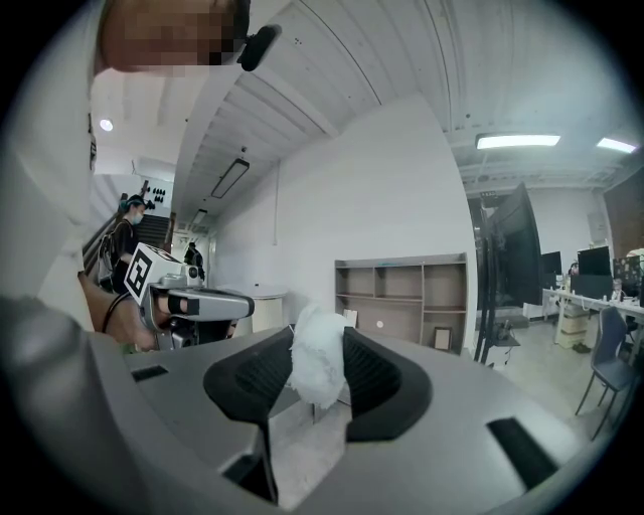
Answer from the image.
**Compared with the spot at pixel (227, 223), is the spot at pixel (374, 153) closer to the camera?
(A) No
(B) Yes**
B

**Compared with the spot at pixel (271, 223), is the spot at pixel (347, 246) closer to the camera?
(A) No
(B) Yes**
B

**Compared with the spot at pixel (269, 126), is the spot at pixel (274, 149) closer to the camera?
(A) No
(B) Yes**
A

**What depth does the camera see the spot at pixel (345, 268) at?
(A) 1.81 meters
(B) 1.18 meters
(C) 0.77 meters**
B

